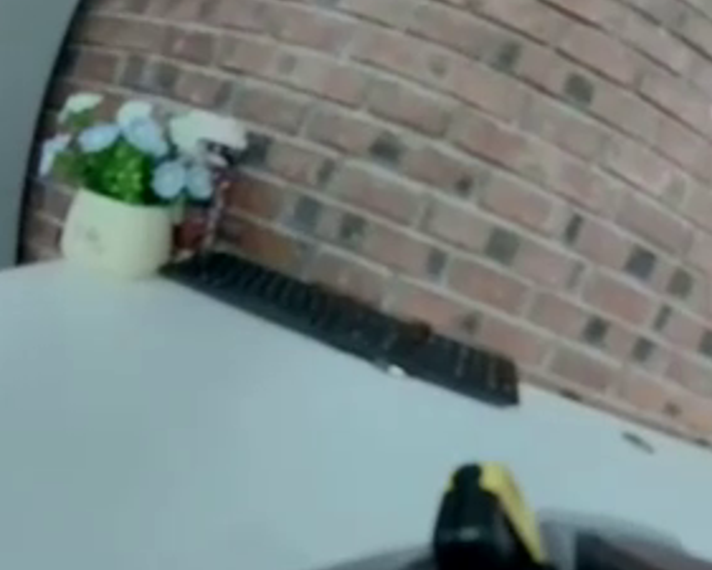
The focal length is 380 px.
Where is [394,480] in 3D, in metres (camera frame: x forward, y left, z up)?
(0.241, -0.018, -0.130)

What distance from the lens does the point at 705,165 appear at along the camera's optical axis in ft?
1.207

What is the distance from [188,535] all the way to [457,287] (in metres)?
0.404

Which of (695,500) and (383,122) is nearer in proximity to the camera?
(695,500)

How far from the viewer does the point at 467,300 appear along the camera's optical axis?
49.0cm

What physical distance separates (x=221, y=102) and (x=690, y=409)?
2.727 feet

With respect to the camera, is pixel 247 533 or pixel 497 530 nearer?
pixel 497 530

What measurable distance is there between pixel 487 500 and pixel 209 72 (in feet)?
2.095

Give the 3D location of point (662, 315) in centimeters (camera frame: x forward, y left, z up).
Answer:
(41.2, -41.5, -3.0)

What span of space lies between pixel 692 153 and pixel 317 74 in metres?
0.507

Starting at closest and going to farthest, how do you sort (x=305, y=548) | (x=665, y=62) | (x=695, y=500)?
(x=305, y=548), (x=695, y=500), (x=665, y=62)

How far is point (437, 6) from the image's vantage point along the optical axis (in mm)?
452

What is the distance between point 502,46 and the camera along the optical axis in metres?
0.434

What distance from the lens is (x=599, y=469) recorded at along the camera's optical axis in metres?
0.293

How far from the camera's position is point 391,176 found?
49.7 centimetres

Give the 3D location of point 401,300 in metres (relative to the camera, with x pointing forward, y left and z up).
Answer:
(0.515, -0.059, -0.019)

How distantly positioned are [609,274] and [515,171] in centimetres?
18.7

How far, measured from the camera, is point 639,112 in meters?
0.390

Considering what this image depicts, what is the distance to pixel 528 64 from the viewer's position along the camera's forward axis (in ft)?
1.403

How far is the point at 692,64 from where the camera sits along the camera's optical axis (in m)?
0.356

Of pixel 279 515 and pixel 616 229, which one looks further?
pixel 616 229

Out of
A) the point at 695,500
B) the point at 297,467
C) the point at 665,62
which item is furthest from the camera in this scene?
the point at 665,62

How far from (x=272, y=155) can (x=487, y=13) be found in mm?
327
